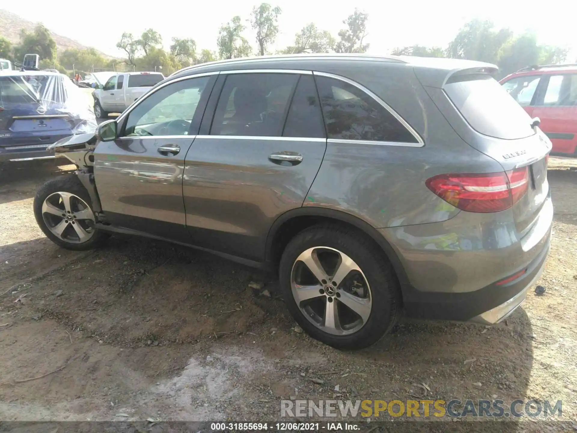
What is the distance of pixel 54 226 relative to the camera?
4.20 meters

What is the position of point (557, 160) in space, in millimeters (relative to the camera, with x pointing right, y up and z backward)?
(5790, 1212, -8695)

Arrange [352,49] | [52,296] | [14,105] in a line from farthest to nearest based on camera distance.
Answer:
[352,49]
[14,105]
[52,296]

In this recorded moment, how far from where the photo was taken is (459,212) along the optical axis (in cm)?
206

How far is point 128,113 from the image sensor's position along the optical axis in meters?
3.62

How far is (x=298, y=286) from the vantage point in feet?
8.92

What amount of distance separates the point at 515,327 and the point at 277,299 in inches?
69.5

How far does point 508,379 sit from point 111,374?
7.92 ft

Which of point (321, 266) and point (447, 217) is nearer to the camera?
point (447, 217)

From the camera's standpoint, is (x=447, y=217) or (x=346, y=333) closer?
(x=447, y=217)

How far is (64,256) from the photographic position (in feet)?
13.6

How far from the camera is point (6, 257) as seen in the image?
13.6 ft

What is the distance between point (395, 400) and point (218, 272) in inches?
79.1

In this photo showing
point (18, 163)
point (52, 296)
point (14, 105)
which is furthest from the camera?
point (18, 163)

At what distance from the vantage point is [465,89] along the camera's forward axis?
7.70 feet

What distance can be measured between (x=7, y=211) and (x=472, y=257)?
5934 mm

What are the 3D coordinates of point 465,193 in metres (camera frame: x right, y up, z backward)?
(0.90, 0.12, -2.05)

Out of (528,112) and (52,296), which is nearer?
(52,296)

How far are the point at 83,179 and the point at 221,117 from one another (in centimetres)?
177

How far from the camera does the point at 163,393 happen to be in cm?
237

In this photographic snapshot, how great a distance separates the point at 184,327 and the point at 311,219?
1.26m

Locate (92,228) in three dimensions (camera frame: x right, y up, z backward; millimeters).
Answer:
(-2000, -124, -4129)

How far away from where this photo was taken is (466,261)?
209 centimetres
